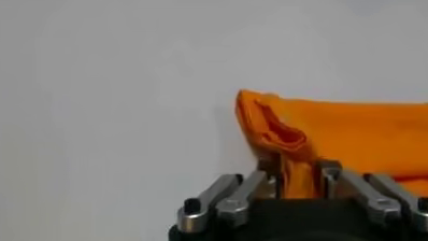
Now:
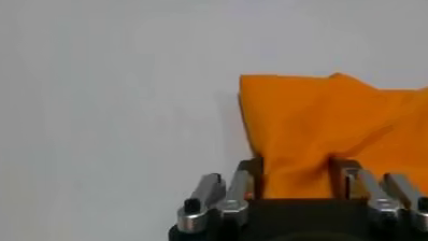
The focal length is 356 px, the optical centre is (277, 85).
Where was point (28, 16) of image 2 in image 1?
out of view
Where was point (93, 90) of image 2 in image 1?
[91, 41]
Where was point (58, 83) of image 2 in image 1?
[63, 32]
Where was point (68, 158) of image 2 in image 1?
[60, 84]
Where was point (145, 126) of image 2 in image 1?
[130, 70]
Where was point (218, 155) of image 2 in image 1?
[189, 98]
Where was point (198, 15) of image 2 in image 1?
out of view
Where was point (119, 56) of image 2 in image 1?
[119, 19]
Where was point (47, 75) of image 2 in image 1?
[55, 26]
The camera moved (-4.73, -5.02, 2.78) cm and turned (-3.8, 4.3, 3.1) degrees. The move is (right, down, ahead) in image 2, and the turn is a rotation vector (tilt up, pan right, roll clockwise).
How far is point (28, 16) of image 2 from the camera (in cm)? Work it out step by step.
Match in image 1: out of view, so can't triangulate
Depth by eye ≈ 29.0 cm
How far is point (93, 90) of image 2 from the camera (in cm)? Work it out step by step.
Match in image 1: (91, 41)
Lens distortion: small
Without the rotation = (91, 41) rotated by (3.8, -4.3, -3.1) degrees = (51, 26)
Disparity in y = 26 - 90 = -64 px
Pixels from centre = 26 - 85 = -59 px
Depth = (focal length · move down - pixels from centre · move ahead) / disparity = (356 · (-5.02) - (-59) · 2.78) / (-64) = (-1787.12 - (-164.02)) / (-64) = -1623.1 / (-64) = 25.4 cm
